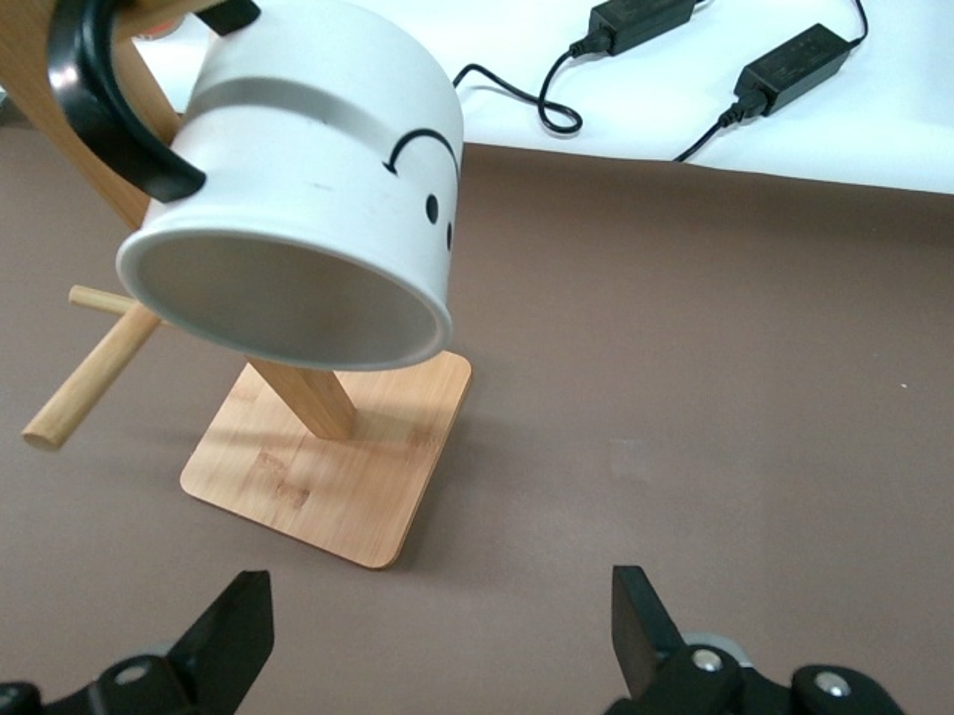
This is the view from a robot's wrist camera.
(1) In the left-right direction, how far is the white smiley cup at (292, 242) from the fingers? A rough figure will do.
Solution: Left 3 cm.
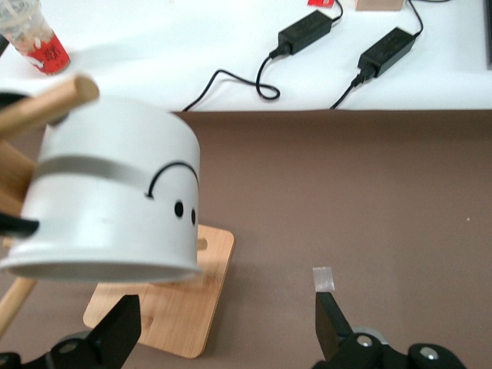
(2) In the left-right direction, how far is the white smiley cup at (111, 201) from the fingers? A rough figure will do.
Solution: Left 5 cm.
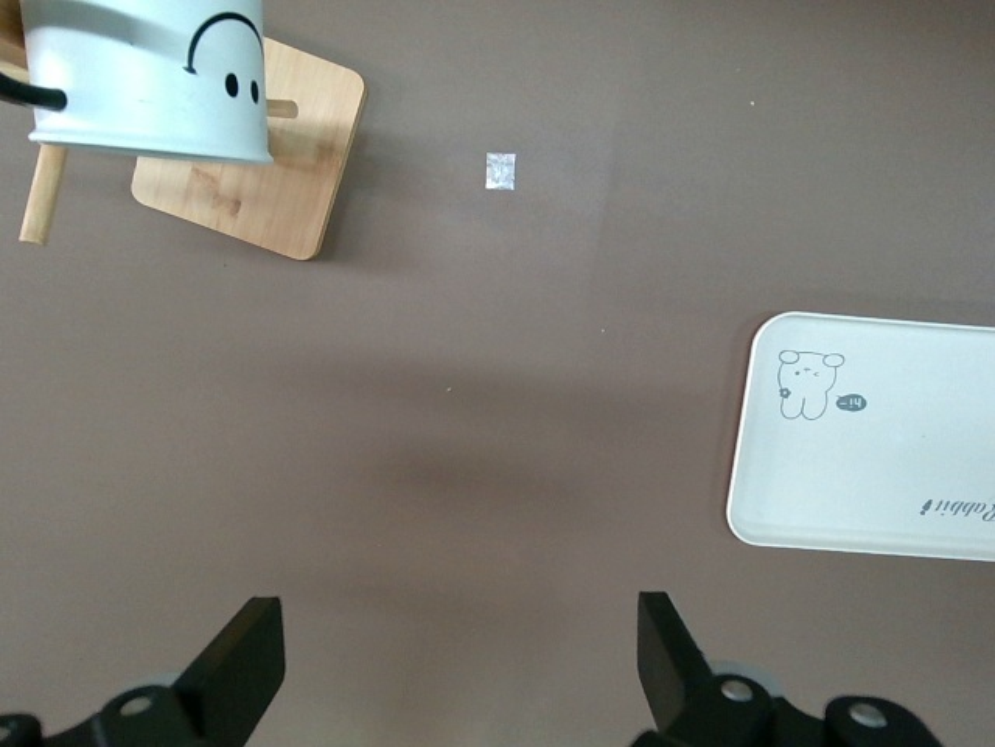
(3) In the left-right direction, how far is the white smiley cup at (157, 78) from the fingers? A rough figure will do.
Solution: Left 12 cm.
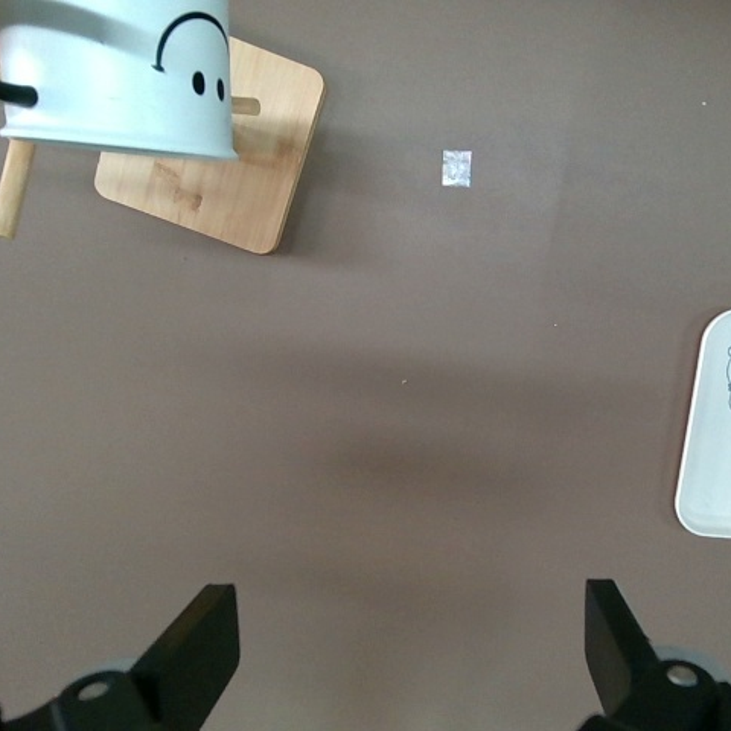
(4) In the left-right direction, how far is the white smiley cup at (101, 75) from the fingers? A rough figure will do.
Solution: Left 13 cm.
